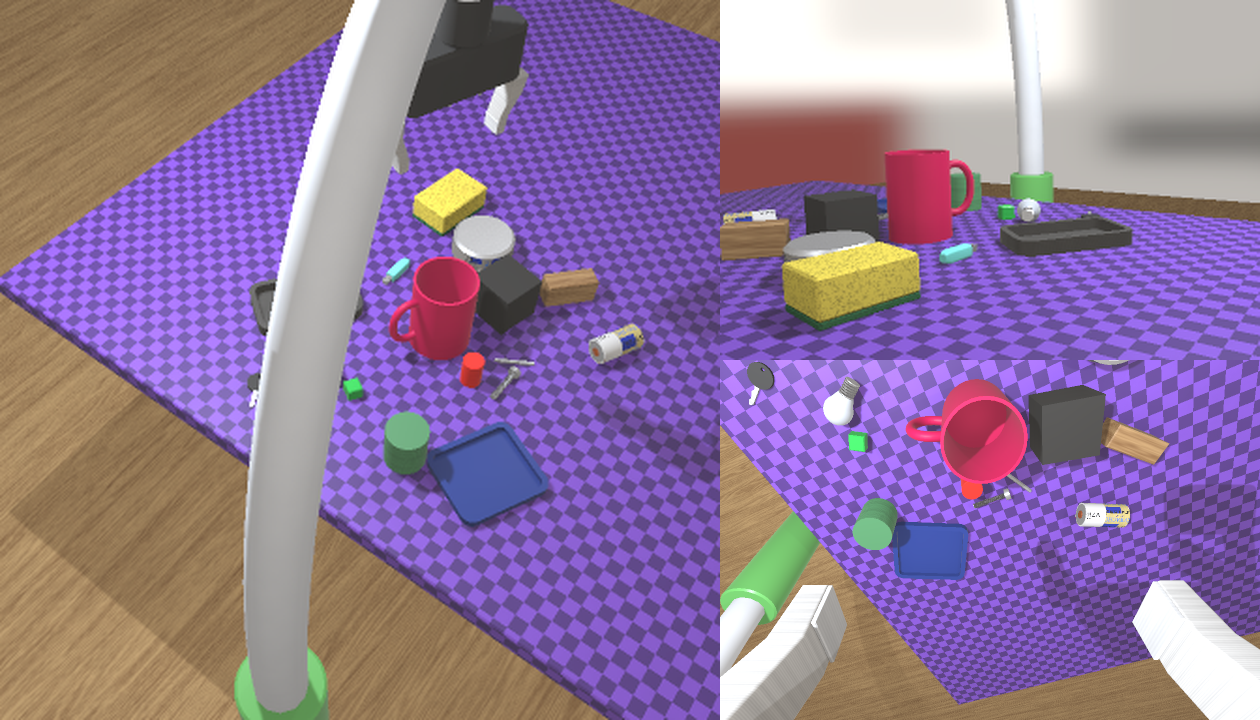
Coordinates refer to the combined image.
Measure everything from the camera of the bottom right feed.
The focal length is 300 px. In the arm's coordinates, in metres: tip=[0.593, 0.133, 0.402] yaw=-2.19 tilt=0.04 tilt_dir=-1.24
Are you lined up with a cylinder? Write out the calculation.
Cylinder: pixel (971, 489)
Where the gripper would land: (960, 411)
Error right in the picture ≈ 0.011 m
Error up in the picture ≈ -0.083 m
Picture right, in the arm's axes = (cos(yaw), sin(yaw)) = (cos(-2.19), sin(-2.19)) = (-0.580, -0.814)
Picture up, in the arm's axes = (-sin(yaw), cos(yaw)) = (0.814, -0.580)
Move = error right × picture right + error up × picture up = 0.011 × (-0.580, -0.814) + (-0.083) × (0.814, -0.580) = (-0.074, 0.039) m
Target = tip + move = (0.593, 0.133) + (-0.074, 0.039) = (0.519, 0.172) m
Length of the move = √((-0.074)² + 0.039²) = 0.084 m
Lined up (within 0.02 m)? 0.084 ≥ 0.02, so no
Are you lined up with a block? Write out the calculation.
Block: pixel (858, 441)
Where the gripper would land: (960, 411)
Error right in the picture ≈ -0.123 m
Error up in the picture ≈ -0.026 m
Picture right, in the arm's axes = (cos(yaw), sin(yaw)) = (cos(-2.19), sin(-2.19)) = (-0.580, -0.814)
Picture up, in the arm's axes = (-sin(yaw), cos(yaw)) = (0.814, -0.580)
Move = error right × picture right + error up × picture up = -0.123 × (-0.580, -0.814) + (-0.026) × (0.814, -0.580) = (0.050, 0.115) m
Target = tip + move = (0.593, 0.133) + (0.050, 0.115) = (0.643, 0.248) m
Length of the move = √(0.050² + 0.115²) = 0.125 m
Lined up (within 0.02 m)? 0.125 ≥ 0.02, so no
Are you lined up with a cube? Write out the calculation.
Cube: pixel (1066, 423)
Where the gripper would land: (960, 411)
Error right in the picture ≈ 0.107 m
Error up in the picture ≈ -0.002 m
Picture right, in the arm's axes = (cos(yaw), sin(yaw)) = (cos(-2.19), sin(-2.19)) = (-0.580, -0.814)
Picture up, in the arm's axes = (-sin(yaw), cos(yaw)) = (0.814, -0.580)
Move = error right × picture right + error up × picture up = 0.107 × (-0.580, -0.814) + (-0.002) × (0.814, -0.580) = (-0.064, -0.086) m
Target = tip + move = (0.593, 0.133) + (-0.064, -0.086) = (0.529, 0.047) m
Length of the move = √((-0.064)² + (-0.086)²) = 0.107 m
Lined up (within 0.02 m)? 0.107 ≥ 0.02, so no
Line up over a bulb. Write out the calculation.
Bulb: pixel (841, 403)
Where the gripper would land: (960, 411)
Error right in the picture ≈ -0.130 m
Error up in the picture ≈ 0.018 m
Picture right, in the arm's axes = (cos(yaw), sin(yaw)) = (cos(-2.19), sin(-2.19)) = (-0.580, -0.814)
Picture up, in the arm's axes = (-sin(yaw), cos(yaw)) = (0.814, -0.580)
Move = error right × picture right + error up × picture up = -0.130 × (-0.580, -0.814) + 0.018 × (0.814, -0.580) = (0.090, 0.095) m
Target = tip + move = (0.593, 0.133) + (0.090, 0.095) = (0.683, 0.228) m
Length of the move = √(0.090² + 0.095²) = 0.131 m
Already lined up (within 0.02 m)? 0.131 ≥ 0.02, so no
